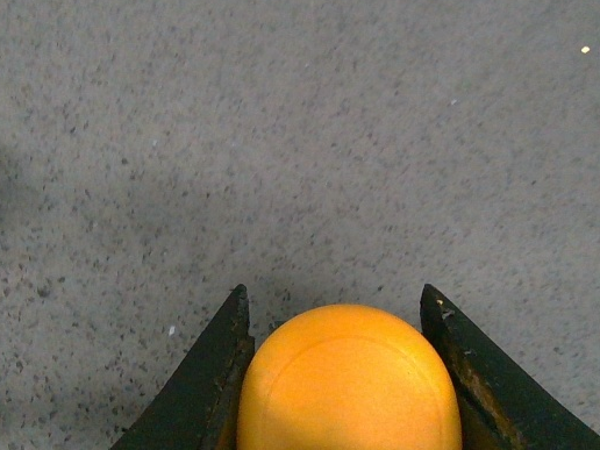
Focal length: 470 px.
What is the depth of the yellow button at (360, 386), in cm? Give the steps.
True size ≈ 3.4 cm
Edge pixels: (243, 386), (451, 386)
Apparent size = 451 − 243 = 208 px
Distance from the camera = focal length × true size ÷ apparent size = 470 × 3.4 ÷ 208 = 7.7 cm
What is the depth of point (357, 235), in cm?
23.0
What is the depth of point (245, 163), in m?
0.230
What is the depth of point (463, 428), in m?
0.074
